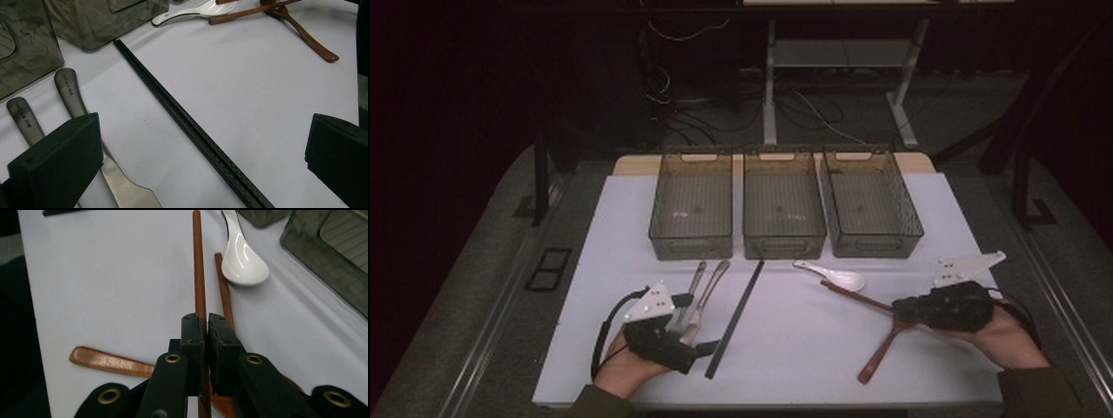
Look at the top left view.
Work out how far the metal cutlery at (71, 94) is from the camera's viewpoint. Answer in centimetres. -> 17.4
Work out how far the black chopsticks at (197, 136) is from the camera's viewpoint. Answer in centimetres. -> 16.6
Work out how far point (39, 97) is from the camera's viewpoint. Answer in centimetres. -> 17.3
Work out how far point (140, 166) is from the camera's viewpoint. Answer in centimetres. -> 14.4
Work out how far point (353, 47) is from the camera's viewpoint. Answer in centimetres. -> 30.9
